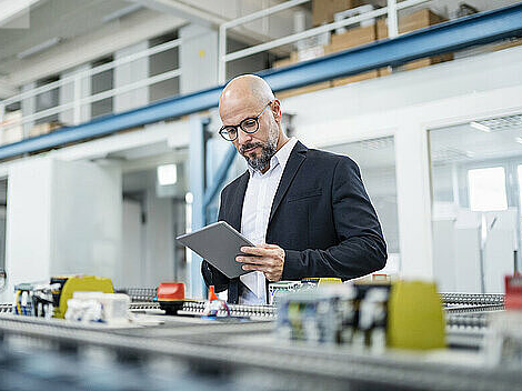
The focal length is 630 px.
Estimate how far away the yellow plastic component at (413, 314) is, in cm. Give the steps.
Edge pixels: (417, 279), (417, 350)
Physical span: about 11.0 cm
Apparent span = 350 - 279 = 71 px
Depth = focal length * physical span / apparent span = 630 * 11.0 / 71 = 97.6 cm
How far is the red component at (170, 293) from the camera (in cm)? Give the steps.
Edge pixels: (156, 292), (185, 291)
Physical span: about 9.2 cm
Apparent span = sqrt((185 - 156)^2 + (292 - 291)^2) = 29 px
Depth = focal length * physical span / apparent span = 630 * 9.2 / 29 = 199.9 cm
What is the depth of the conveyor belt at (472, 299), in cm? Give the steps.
Edge pixels: (442, 298), (504, 299)
Physical span: about 25.5 cm
Apparent span = sqrt((504 - 442)^2 + (299 - 298)^2) = 62 px
Depth = focal length * physical span / apparent span = 630 * 25.5 / 62 = 259.1 cm
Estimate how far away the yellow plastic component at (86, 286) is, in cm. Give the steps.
Edge pixels: (57, 295), (115, 291)
Physical span: about 15.5 cm
Apparent span = sqrt((115 - 57)^2 + (295 - 291)^2) = 58 px
Depth = focal length * physical span / apparent span = 630 * 15.5 / 58 = 168.4 cm
